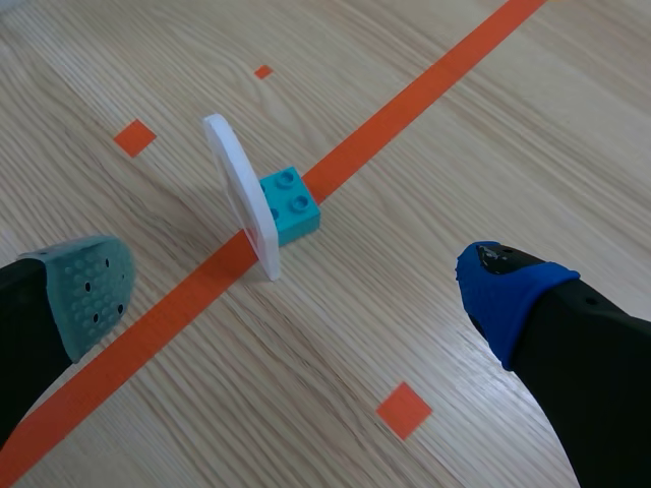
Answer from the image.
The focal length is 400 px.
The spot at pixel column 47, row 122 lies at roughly 0.244 m from the camera.
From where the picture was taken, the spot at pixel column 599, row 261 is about 0.219 m away.
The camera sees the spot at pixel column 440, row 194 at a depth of 0.231 m.
